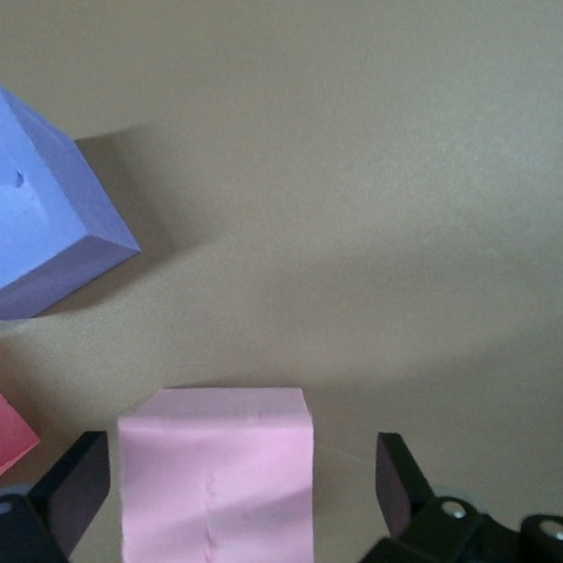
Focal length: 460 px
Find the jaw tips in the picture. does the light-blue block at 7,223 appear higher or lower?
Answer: higher
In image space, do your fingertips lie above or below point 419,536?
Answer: above
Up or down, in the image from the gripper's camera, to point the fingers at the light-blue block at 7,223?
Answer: up
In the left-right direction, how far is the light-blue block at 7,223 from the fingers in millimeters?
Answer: left: 75
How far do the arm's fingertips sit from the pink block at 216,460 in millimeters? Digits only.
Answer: 23
